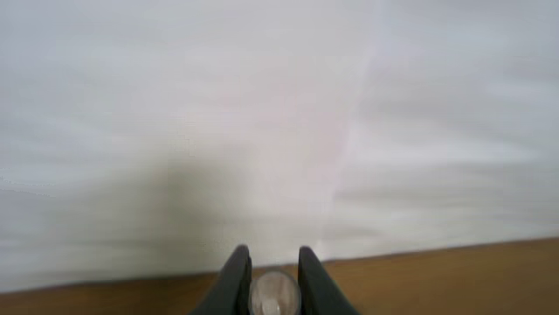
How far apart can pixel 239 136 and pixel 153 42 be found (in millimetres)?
122

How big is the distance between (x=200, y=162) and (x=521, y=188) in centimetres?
49.9

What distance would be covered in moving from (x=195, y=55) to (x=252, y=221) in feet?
0.801

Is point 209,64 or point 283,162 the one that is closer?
point 209,64

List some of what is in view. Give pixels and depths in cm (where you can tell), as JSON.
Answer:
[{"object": "clear test tube", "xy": [272, 293]}, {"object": "white backdrop", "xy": [279, 114], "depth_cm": 30.0}]

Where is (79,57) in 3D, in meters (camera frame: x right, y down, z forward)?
(-0.165, -0.085, 0.236)

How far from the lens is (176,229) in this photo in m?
0.395

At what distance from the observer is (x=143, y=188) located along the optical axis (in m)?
0.338

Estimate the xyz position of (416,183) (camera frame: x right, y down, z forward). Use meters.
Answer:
(0.204, 0.036, 0.404)

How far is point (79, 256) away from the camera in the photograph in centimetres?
40.5

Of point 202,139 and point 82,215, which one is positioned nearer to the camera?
point 202,139

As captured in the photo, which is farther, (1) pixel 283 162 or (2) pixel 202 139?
(1) pixel 283 162

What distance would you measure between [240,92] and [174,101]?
0.065m

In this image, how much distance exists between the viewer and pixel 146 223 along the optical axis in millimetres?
378

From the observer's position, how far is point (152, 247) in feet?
1.360

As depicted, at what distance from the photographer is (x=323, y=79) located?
28.2cm

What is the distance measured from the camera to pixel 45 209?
337 mm

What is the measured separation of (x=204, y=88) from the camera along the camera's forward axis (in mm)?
270
